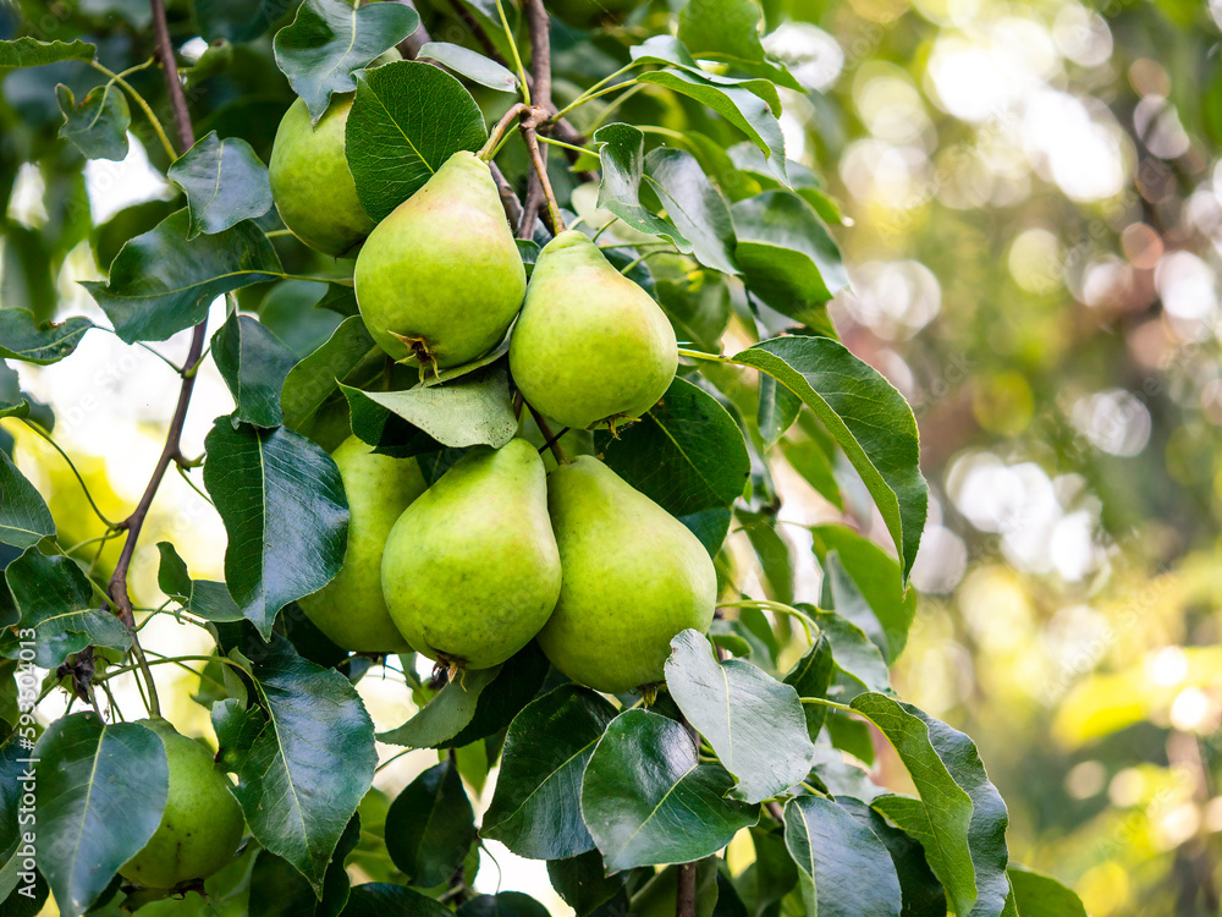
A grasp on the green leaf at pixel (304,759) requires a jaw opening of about 5.1 centimetres.
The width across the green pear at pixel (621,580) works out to 6.0 centimetres.
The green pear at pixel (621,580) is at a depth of 53.3 centimetres.
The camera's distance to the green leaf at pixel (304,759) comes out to 53.4 centimetres.
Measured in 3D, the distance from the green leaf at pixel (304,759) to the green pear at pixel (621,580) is 14.2 centimetres.
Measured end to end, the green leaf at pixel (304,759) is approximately 9.8 centimetres.
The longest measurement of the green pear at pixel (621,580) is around 8.9 centimetres.
